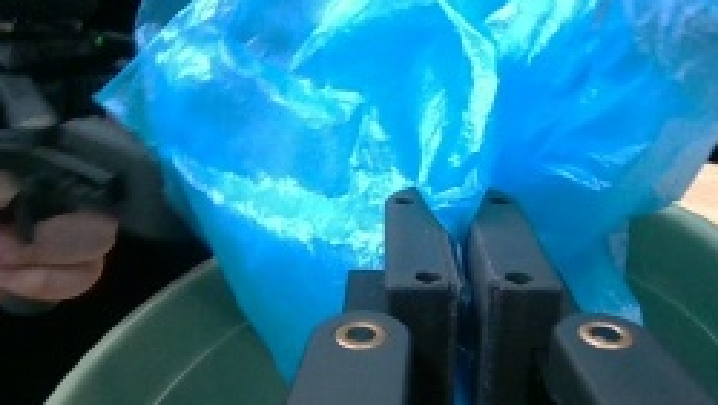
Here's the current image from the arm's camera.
- Pixel 673,397 is how far from the camera? In centimetres, please. Answer in a sentence.
- The camera is separated from pixel 673,397 by 6.0 centimetres.
- Pixel 300,170 is how far from the camera? In centimetres, please. Answer in a sentence.
- The camera is separated from pixel 300,170 by 14.4 centimetres.
- Pixel 673,303 is how far from the camera? In centimetres, please. Answer in a sentence.
- The camera is separated from pixel 673,303 by 19.5 centimetres.
- Pixel 213,383 is how far from the camera? In centimetres, please. Answer in a sentence.
- The camera is separated from pixel 213,383 by 24.4 centimetres.
- Pixel 122,176 is how far from the camera? In centimetres, please. Answer in a sentence.
- The camera is separated from pixel 122,176 by 16.8 centimetres.
